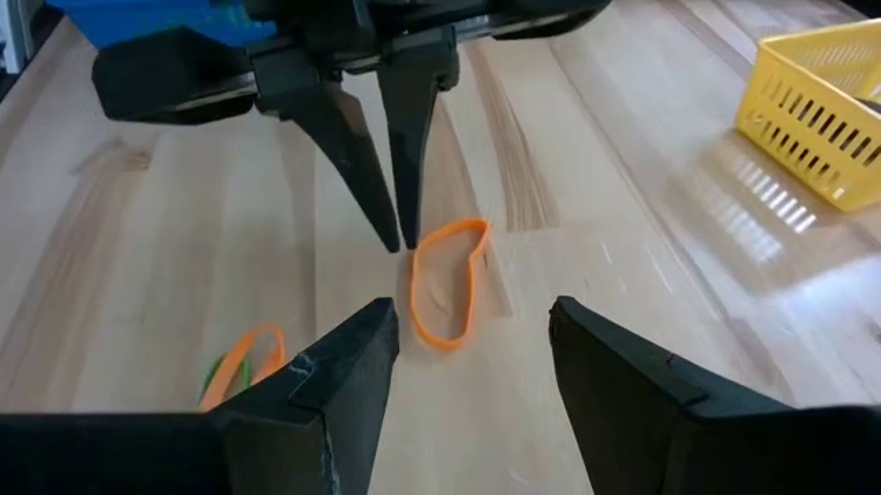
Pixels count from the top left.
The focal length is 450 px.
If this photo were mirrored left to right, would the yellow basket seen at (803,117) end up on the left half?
yes
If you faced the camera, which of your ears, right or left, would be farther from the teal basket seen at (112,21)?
left
